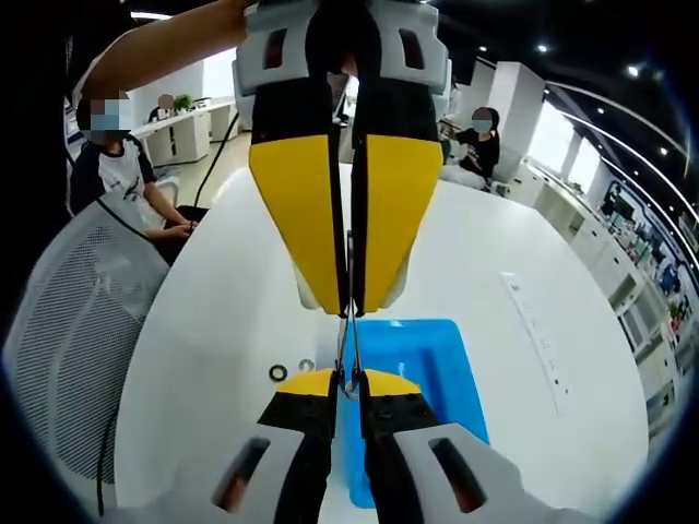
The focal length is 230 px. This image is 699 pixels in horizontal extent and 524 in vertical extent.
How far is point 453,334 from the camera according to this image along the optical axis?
219 mm

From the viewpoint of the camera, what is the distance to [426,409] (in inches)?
2.61

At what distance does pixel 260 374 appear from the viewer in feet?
0.667

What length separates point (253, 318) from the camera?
0.250 meters

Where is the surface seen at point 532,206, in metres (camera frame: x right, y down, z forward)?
(2.263, -0.754, 2.185)

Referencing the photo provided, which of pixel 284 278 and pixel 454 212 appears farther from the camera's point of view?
pixel 454 212

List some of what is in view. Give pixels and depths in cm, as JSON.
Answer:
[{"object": "container", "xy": [431, 377], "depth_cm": 22.4}]

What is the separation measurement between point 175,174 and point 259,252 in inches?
119.69

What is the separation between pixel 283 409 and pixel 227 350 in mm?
189

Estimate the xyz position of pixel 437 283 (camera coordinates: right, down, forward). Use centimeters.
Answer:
(13.2, 2.6, 34.2)

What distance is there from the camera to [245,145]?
3.025 m

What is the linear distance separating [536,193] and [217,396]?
327.4 centimetres

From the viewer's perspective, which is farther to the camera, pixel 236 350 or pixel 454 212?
pixel 454 212

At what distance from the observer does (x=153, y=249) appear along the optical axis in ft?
0.808

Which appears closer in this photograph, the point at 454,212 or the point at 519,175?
the point at 454,212

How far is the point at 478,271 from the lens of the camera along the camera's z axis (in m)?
0.381

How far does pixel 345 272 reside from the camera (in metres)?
0.062

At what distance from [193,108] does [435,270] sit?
13.768 feet
